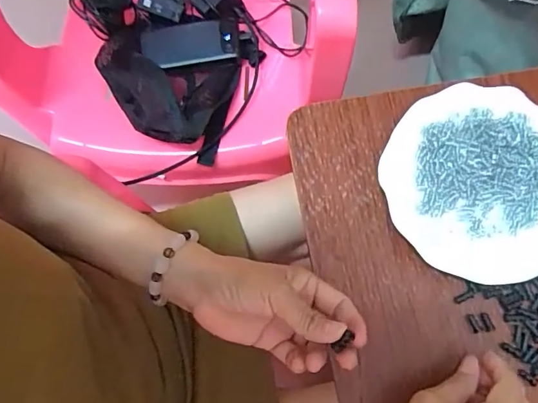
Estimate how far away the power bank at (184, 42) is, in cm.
69.5
